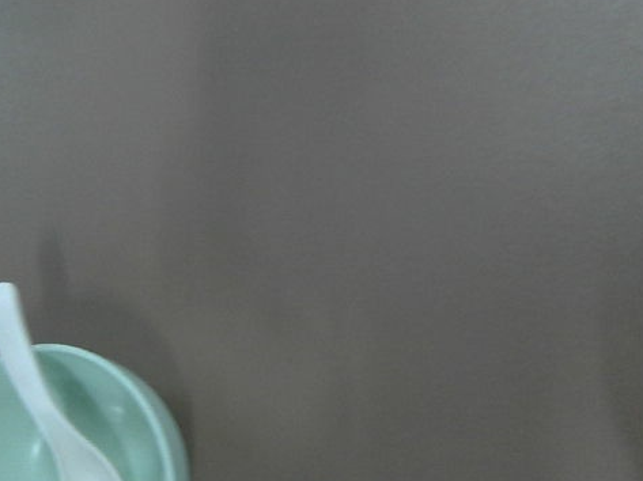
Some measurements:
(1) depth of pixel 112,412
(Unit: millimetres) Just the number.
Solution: 316
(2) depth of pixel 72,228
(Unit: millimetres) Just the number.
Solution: 360
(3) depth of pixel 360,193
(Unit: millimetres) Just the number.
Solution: 322
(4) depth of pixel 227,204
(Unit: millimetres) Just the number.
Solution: 339
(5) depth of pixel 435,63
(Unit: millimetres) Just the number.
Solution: 325
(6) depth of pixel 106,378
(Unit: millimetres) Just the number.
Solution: 289
